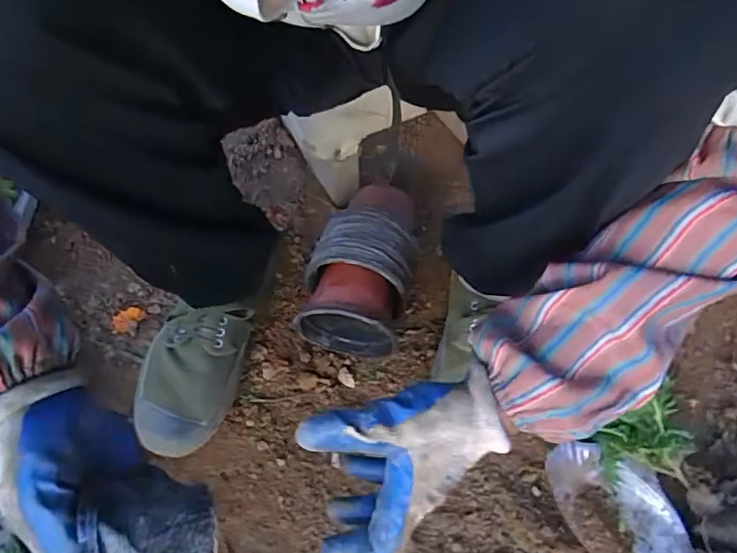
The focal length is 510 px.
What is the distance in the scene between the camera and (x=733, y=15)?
0.211 m

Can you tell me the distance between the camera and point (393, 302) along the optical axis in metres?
0.494

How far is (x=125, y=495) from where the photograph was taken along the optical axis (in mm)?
284

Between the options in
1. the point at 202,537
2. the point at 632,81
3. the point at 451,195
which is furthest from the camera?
the point at 451,195

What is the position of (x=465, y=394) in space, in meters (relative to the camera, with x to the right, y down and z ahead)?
(0.058, 0.071, 0.311)

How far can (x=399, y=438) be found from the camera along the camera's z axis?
30.1 cm

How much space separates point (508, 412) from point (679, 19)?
21.6cm

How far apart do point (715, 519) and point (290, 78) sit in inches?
19.62

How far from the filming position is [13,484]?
27.0 cm

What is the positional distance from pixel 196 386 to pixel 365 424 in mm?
241

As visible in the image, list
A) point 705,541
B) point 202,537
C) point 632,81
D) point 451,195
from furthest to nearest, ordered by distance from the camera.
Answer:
point 451,195 > point 705,541 > point 202,537 > point 632,81

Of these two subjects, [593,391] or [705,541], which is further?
[705,541]

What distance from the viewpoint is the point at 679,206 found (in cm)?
28.5

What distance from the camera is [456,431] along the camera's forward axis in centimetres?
30.3

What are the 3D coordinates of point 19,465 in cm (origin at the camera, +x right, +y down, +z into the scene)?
(-18.8, 10.2, 27.4)

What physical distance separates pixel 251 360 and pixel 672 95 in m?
0.425

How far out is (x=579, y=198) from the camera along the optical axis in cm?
28.6

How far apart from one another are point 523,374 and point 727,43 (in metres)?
0.184

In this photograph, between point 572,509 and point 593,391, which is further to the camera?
point 572,509

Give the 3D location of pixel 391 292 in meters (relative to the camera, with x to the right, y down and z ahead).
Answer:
(0.022, 0.016, 0.488)

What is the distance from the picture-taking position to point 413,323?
22.11 inches

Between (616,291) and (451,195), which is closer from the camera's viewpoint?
(616,291)

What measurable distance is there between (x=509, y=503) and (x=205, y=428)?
0.285m
